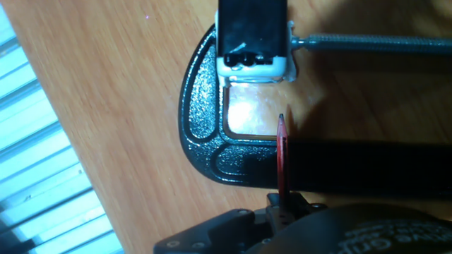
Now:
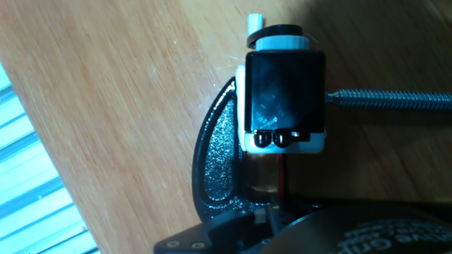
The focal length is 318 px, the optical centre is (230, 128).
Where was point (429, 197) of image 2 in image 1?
[394, 137]
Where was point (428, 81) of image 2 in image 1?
[393, 30]
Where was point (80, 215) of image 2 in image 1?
[77, 157]
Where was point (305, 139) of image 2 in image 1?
[269, 62]
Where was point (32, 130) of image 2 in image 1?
[34, 77]
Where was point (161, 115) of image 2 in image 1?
[151, 63]
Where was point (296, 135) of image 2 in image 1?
[260, 57]
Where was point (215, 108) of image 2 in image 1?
[198, 52]
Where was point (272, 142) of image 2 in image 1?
[239, 63]
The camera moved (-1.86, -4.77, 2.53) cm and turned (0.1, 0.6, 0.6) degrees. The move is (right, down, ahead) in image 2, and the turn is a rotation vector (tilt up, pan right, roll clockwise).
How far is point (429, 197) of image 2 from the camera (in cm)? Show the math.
Match in image 1: (394, 137)
Lens distortion: small
With the camera's turn undone = (394, 137) rotated by (-0.1, -0.6, -0.6) degrees = (390, 136)
Disparity in y = 136 − 197 = -61 px
Pixels from centre = 136 − 128 = 8 px
Depth = (focal length × move down − pixels from centre × move ahead) ÷ disparity = (318 × (-4.77) − 8 × 2.53) ÷ (-61) = (-1516.86 − 20.24) ÷ (-61) = -1537.1 ÷ (-61) = 25.2 cm
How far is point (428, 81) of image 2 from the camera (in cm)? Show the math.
Match in image 1: (393, 30)
Lens distortion: small
With the camera's turn undone = (393, 30) rotated by (-0.1, -0.6, -0.6) degrees = (388, 29)
Disparity in y = 29 − 81 = -52 px
Pixels from centre = 29 − 128 = -99 px
Depth = (focal length × move down − pixels from centre × move ahead) ÷ disparity = (318 × (-4.77) − (-99) × 2.53) ÷ (-52) = (-1516.86 − (-250.47)) ÷ (-52) = -1266.39 ÷ (-52) = 24.4 cm
